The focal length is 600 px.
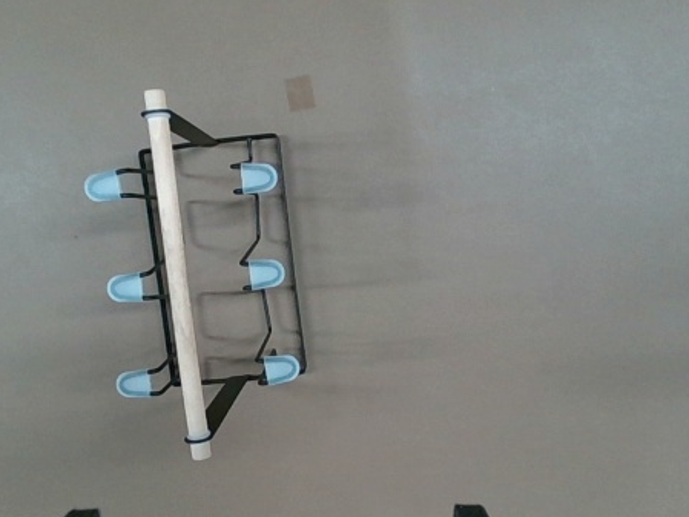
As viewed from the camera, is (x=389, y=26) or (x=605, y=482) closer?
(x=389, y=26)

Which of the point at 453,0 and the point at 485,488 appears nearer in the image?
the point at 453,0

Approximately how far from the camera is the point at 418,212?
22.18 inches

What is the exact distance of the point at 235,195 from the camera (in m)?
0.560

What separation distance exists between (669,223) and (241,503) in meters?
0.494

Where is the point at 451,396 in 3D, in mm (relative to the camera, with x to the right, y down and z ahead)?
(104, 135, 577)

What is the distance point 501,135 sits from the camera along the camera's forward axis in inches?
22.01

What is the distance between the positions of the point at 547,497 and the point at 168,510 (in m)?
0.382

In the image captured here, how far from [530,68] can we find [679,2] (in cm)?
14.1

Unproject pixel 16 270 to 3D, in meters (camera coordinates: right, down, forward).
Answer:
(-0.320, 0.012, 0.562)

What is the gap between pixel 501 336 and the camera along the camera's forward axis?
1.881 feet

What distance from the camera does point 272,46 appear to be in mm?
550

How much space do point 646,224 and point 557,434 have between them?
0.217 m

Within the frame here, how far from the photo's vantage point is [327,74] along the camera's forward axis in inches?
21.75

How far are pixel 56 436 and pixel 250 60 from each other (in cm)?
41.5

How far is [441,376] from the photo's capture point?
576 millimetres

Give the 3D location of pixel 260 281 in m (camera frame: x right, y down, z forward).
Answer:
(-0.060, 0.017, 0.420)

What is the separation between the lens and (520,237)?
22.30 inches

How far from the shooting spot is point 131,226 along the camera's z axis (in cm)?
56.1
